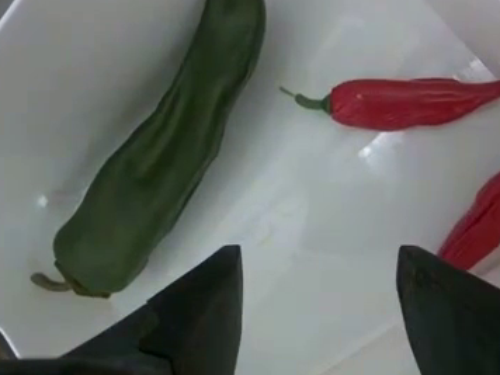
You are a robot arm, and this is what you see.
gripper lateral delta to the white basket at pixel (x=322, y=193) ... right: 6mm
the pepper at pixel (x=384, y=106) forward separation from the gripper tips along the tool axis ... 56mm
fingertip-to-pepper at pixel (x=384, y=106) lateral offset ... right: 25mm
